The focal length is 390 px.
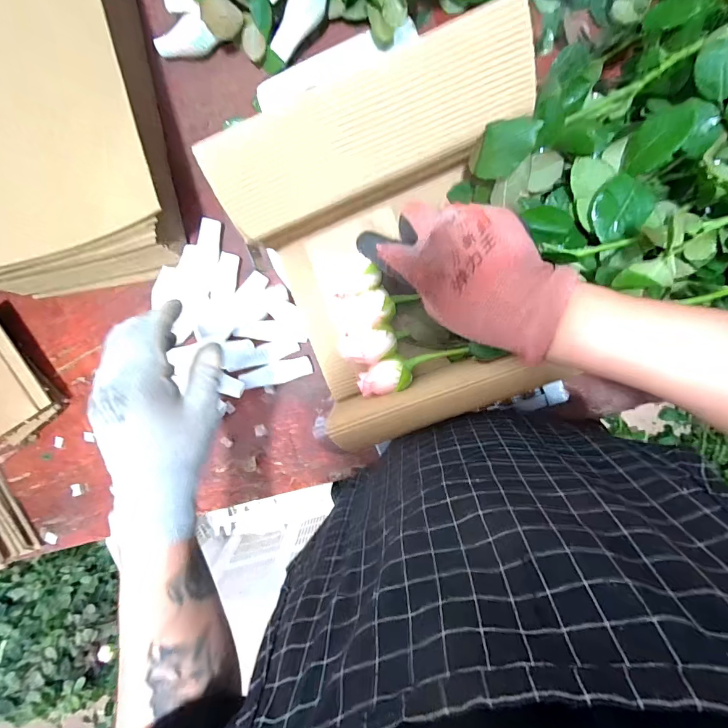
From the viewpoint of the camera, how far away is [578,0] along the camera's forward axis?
385 millimetres

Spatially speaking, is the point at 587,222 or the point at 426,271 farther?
the point at 587,222

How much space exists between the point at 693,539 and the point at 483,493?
0.092m

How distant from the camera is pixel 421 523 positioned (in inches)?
8.61

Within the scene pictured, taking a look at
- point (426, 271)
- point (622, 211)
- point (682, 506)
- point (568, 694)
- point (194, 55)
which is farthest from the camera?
point (194, 55)

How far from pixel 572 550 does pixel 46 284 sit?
22.49 inches

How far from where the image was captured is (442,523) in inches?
8.45

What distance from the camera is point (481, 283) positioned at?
242 mm

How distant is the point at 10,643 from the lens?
150.1 cm

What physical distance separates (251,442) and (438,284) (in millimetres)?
346

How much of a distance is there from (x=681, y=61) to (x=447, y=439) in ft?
1.112

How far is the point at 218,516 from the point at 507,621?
150.1 cm

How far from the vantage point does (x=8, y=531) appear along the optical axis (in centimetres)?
52.9

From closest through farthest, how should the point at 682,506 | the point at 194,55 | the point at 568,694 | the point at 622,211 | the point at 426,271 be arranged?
1. the point at 568,694
2. the point at 682,506
3. the point at 426,271
4. the point at 622,211
5. the point at 194,55

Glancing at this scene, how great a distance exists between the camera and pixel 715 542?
165 millimetres

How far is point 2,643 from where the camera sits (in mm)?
1498

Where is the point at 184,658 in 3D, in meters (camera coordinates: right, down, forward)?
(-0.123, 0.203, 0.276)

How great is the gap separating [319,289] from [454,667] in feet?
0.876

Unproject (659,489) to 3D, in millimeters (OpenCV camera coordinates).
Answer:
(155, 65, 204)

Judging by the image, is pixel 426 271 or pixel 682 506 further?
pixel 426 271

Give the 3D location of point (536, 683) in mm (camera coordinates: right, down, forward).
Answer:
(57, 104, 129)

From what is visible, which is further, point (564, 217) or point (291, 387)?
point (291, 387)

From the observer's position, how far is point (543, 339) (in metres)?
0.240
